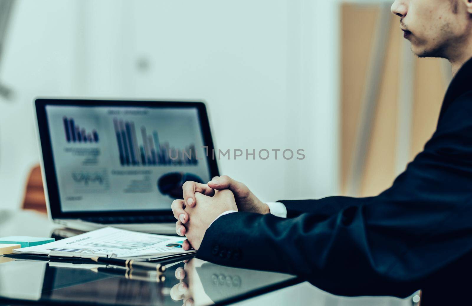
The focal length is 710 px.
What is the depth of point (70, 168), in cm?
139.9
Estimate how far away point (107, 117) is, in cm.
144.1
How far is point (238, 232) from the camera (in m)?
1.064
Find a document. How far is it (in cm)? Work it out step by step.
Pixel: (114, 245)
Endpoints: (14, 250), (193, 250)
Apparent size = 193 − 14 = 179 px
Real size ≈ 28.7 cm
Depth = focal length × real size / apparent size = 710 × 28.7 / 179 = 113.8 cm
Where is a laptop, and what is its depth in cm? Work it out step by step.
Pixel: (121, 160)
Endpoints: (41, 166), (211, 152)
Apparent size = √((211 − 41)² + (166 − 152)²) = 171 px
Real size ≈ 34.2 cm
Depth = focal length × real size / apparent size = 710 × 34.2 / 171 = 142.0 cm
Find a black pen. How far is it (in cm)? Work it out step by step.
Pixel: (131, 263)
Endpoints: (91, 258), (165, 268)
Apparent size = √((165 − 91)² + (268 − 258)²) = 75 px
Real size ≈ 10.6 cm
Depth = focal length × real size / apparent size = 710 × 10.6 / 75 = 100.3 cm
